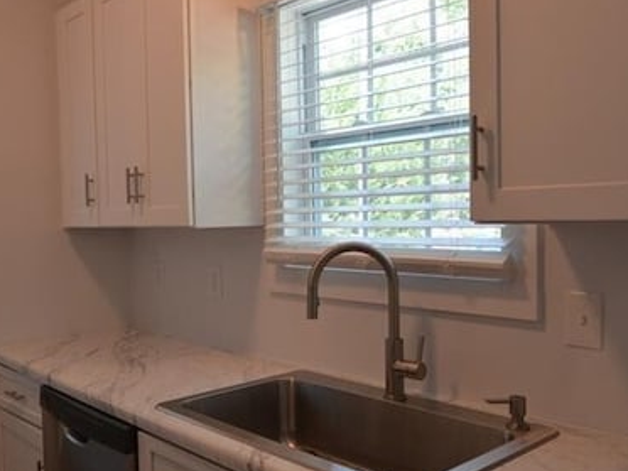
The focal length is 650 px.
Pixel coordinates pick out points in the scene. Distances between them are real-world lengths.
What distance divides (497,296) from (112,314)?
1810 millimetres

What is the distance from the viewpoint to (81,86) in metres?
2.45

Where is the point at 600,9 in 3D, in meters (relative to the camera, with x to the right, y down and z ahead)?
(0.47, -0.37, 1.11)

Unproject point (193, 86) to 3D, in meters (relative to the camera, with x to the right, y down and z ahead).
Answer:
(-0.37, -0.46, 1.97)

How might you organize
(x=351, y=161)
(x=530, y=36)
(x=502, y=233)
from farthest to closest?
(x=351, y=161), (x=502, y=233), (x=530, y=36)

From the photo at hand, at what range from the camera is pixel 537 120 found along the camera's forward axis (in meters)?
1.18

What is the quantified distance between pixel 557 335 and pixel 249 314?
3.52 ft

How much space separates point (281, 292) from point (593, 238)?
995 millimetres

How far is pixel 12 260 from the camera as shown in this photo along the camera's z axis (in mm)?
2519

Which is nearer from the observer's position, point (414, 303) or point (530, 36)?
point (530, 36)

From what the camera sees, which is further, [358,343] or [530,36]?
[358,343]

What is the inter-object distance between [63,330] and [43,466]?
709mm

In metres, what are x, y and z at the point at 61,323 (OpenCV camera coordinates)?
(-1.06, 0.37, 2.65)

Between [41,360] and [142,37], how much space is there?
115 centimetres

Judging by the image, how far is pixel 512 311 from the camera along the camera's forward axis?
1578 mm

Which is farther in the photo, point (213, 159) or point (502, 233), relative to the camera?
point (213, 159)

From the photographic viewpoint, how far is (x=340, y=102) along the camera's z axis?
195 cm

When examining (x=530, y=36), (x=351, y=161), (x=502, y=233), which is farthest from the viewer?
(x=351, y=161)

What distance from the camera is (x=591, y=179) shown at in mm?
1126

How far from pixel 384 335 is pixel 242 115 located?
2.76 feet

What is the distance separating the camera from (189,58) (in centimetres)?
197

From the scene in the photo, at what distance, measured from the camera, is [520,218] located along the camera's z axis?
4.00ft

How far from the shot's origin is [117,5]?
7.30 ft
